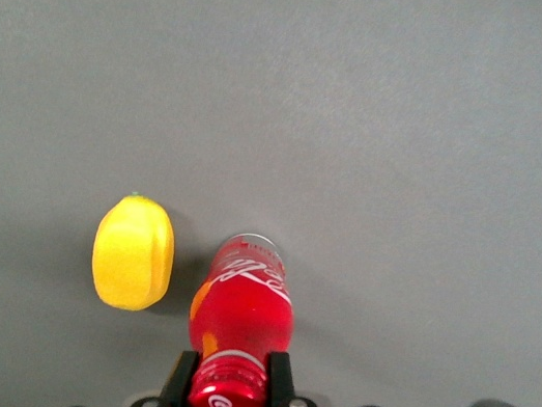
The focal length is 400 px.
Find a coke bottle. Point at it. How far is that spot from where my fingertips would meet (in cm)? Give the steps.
Where the fingertips would meet: pixel (228, 374), depth: about 15.5 cm
Coke bottle: pixel (240, 317), depth: about 15.2 cm
Forward = object depth - fingertip depth = 15.2 - 15.5 = -0.3 cm
Right of the fingertips: about 0.5 cm
Down from the fingertips: about -2.3 cm
Straight-line distance = sqrt(forward^2 + right^2 + down^2) = sqrt((-0.3)^2 + 0.5^2 + (-2.3)^2) = 2.4 cm
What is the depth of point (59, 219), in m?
0.293
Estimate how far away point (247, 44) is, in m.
0.274
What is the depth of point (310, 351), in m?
0.316
